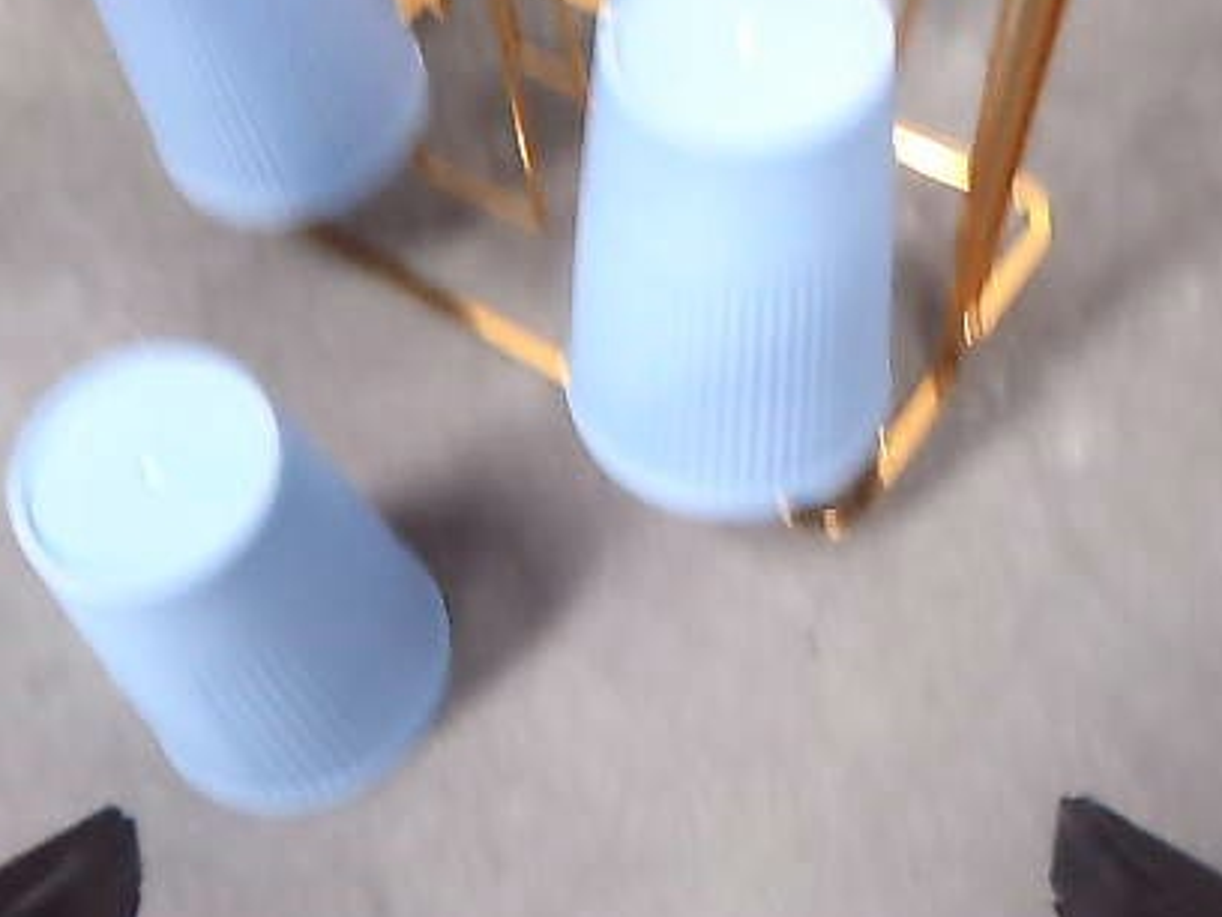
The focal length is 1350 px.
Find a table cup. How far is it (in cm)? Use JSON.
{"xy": [226, 573], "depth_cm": 26.8}
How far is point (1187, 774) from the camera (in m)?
0.33
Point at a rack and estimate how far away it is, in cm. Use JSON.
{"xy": [1007, 169], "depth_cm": 30.9}
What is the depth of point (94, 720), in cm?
36.8
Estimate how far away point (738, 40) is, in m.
0.22
